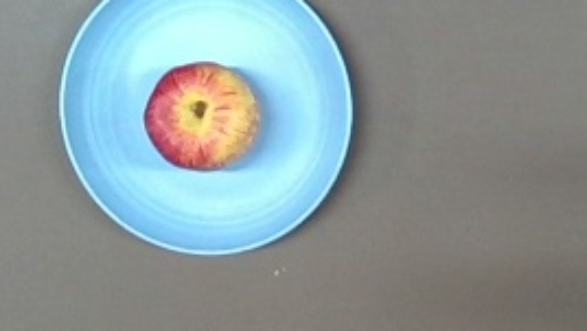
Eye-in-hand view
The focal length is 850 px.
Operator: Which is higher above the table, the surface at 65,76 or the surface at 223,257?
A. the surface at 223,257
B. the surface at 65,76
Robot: B.
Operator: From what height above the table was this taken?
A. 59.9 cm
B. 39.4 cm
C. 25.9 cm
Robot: A.
